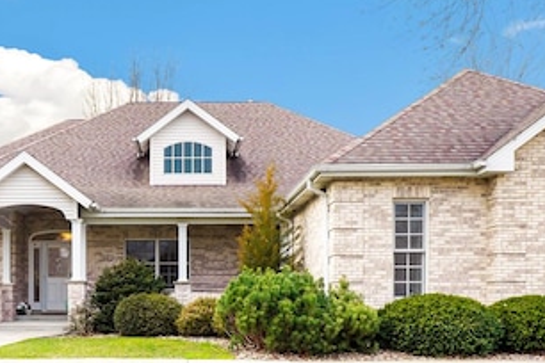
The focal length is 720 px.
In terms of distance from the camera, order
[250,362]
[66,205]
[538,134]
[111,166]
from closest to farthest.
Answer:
[250,362], [538,134], [66,205], [111,166]

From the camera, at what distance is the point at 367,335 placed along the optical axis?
44.1 feet

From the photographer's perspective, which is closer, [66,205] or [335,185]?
[335,185]

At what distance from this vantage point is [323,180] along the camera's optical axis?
1570 cm

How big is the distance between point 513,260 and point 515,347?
1.94 meters

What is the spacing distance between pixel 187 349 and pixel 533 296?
6.92 meters

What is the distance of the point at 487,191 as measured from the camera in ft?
50.3

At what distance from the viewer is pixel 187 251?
2196 centimetres

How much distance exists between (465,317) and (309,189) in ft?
16.7

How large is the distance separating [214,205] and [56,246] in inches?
241

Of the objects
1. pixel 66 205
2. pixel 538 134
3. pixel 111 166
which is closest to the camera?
pixel 538 134

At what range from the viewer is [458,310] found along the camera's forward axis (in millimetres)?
13424

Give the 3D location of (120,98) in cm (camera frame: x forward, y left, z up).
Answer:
(3807, 796, 429)

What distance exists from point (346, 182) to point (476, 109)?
425 centimetres

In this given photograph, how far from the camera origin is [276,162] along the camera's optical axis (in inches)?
923

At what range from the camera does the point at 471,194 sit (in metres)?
15.4

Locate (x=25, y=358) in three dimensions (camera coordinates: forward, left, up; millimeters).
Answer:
(13035, 4513, -3250)

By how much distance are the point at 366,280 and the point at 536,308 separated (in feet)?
11.4

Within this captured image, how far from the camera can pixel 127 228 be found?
22.2 meters

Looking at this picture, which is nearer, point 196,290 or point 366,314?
point 366,314

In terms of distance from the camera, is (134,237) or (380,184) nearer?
(380,184)

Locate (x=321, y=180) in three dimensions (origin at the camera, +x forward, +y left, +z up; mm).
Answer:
(15722, -1071, 6)

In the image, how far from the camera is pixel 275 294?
43.4ft
